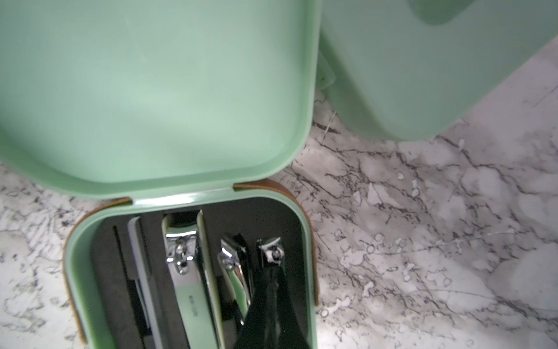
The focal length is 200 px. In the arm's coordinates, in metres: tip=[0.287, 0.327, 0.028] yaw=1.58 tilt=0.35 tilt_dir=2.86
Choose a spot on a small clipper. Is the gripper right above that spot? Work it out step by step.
Small clipper: at (268, 249)
Going straight down, the gripper lands at: (270, 260)
Error right in the image ≈ -0.003 m
Error up in the image ≈ 0.014 m
Image right, in the arm's axes = (cos(yaw), sin(yaw)) = (cos(1.58), sin(1.58)) = (-0.009, 1.000)
Image up, in the arm's axes = (-sin(yaw), cos(yaw)) = (-1.000, -0.009)
Move = error right × image right + error up × image up = -0.003 × (-0.009, 1.000) + 0.014 × (-1.000, -0.009) = (-0.014, -0.003) m
New position = tip + move = (0.287, 0.327) + (-0.014, -0.003) = (0.273, 0.324) m
Distance to move = √((-0.014)² + (-0.003)²) = 0.014 m
Lined up (within 0.02 m)? 0.014 < 0.02, so yes
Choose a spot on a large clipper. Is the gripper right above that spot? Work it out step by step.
Large clipper: at (187, 278)
Going straight down, the gripper lands at: (270, 260)
Error right in the image ≈ -0.041 m
Error up in the image ≈ 0.002 m
Image right, in the arm's axes = (cos(yaw), sin(yaw)) = (cos(1.58), sin(1.58)) = (-0.009, 1.000)
Image up, in the arm's axes = (-sin(yaw), cos(yaw)) = (-1.000, -0.009)
Move = error right × image right + error up × image up = -0.041 × (-0.009, 1.000) + 0.002 × (-1.000, -0.009) = (-0.002, -0.041) m
New position = tip + move = (0.287, 0.327) + (-0.002, -0.041) = (0.285, 0.286) m
Distance to move = √((-0.002)² + (-0.041)²) = 0.041 m
Lined up (within 0.02 m)? 0.041 ≥ 0.02, so no
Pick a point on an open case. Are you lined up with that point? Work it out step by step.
Open case: at (71, 272)
Going straight down, the gripper lands at: (270, 260)
Error right in the image ≈ -0.086 m
Error up in the image ≈ 0.011 m (measured parallel to the ground, though from here the point appears below the landing spot)
Image right, in the arm's axes = (cos(yaw), sin(yaw)) = (cos(1.58), sin(1.58)) = (-0.009, 1.000)
Image up, in the arm's axes = (-sin(yaw), cos(yaw)) = (-1.000, -0.009)
Move = error right × image right + error up × image up = -0.086 × (-0.009, 1.000) + 0.011 × (-1.000, -0.009) = (-0.010, -0.086) m
New position = tip + move = (0.287, 0.327) + (-0.010, -0.086) = (0.277, 0.241) m
Distance to move = √((-0.010)² + (-0.086)²) = 0.087 m
Lined up (within 0.02 m)? 0.087 ≥ 0.02, so no
